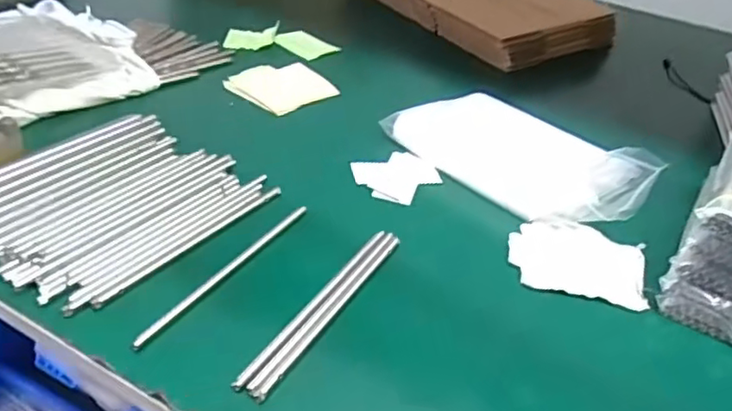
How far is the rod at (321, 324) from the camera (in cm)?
53.3
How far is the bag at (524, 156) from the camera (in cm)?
73.1
